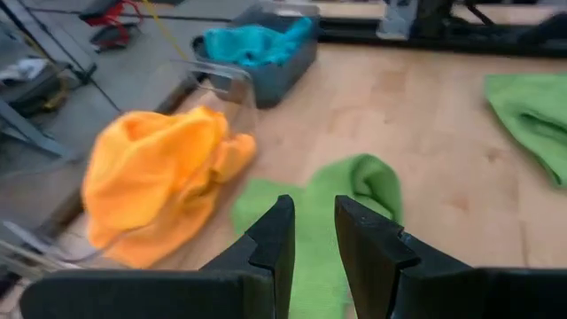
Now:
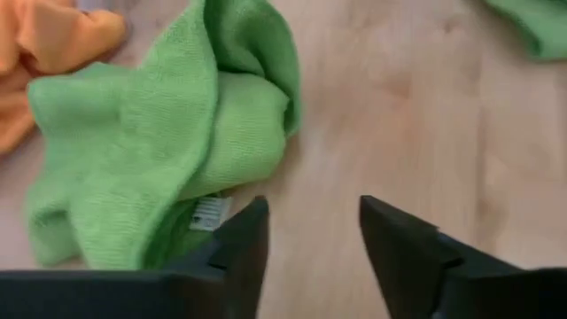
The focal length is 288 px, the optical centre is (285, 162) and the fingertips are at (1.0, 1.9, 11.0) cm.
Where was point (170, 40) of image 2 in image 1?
[323, 178]
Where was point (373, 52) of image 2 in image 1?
[438, 175]
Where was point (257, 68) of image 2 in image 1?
[367, 191]
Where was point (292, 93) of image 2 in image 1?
[393, 210]
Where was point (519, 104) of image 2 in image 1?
[550, 221]
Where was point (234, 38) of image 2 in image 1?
[361, 179]
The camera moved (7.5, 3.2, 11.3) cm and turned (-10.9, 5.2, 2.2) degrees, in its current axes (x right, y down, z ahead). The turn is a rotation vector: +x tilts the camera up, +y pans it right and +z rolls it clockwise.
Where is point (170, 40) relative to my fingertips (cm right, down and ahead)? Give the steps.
Same point in image 1: (323, 178)
Lens distortion: small
Corrected for the turn = (323, 178) rotated by (10.9, -5.2, -2.2) degrees = (296, 122)
Disparity in x = 296 − 170 = 126 px
Pixels from centre = 296 − 285 = 11 px
Depth = (focal length × move right − pixels from centre × move ahead) ÷ disparity = (288 × 7.5 − 11 × 11.3) ÷ 126 = (2160 − 124.3) ÷ 126 = 2035.7 ÷ 126 = 16.2 cm
Right of the camera = (x − centre x) × depth ÷ focal length = (170 − 285) × 16.2 ÷ 288 = -6.5 cm
Down from the camera = (y − centre y) × depth ÷ focal length = (40 − 162) × 16.2 ÷ 288 = -6.9 cm
Offset = (right, down, depth) − fingertips = (-6.5, -6.9, 16.2) − (1.0, 1.9, 11.0) = (-7.5, -8.8, 5.2) cm
Between the fingers? no
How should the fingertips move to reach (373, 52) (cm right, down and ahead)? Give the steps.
Same point in image 1: (438, 175)
Lens distortion: small
Corrected for the turn = (438, 175) rotated by (10.9, -5.2, -2.2) degrees = (407, 115)
Disparity in y = 115 − 52 = 63 px
Pixels from centre = 115 − 162 = -47 px
Depth = (focal length × move down − pixels from centre × move ahead) ÷ disparity = (288 × 3.2 − (-47) × 11.3) ÷ 63 = (921.6 − (-531.1)) ÷ 63 = 1452.7 ÷ 63 = 23.1 cm
Right of the camera = (x − centre x) × depth ÷ focal length = (373 − 285) × 23.1 ÷ 288 = 7.1 cm
Down from the camera = (y − centre y) × depth ÷ focal length = (52 − 162) × 23.1 ÷ 288 = -8.8 cm
Offset = (right, down, depth) − fingertips = (7.1, -8.8, 23.1) − (1.0, 1.9, 11.0) = (6.1, -10.7, 12.1) cm
Between the fingers? no
